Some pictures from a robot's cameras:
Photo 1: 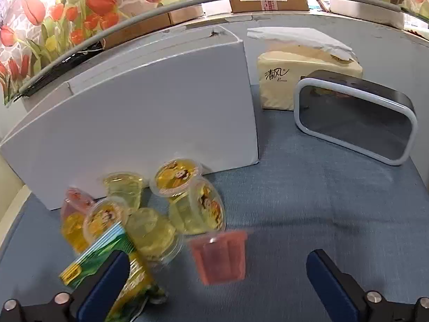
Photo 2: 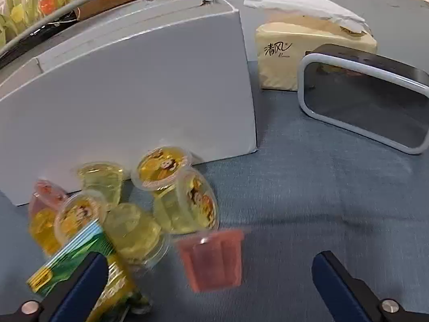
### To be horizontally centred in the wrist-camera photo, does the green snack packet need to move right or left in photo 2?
Right

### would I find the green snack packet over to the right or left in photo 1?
Left

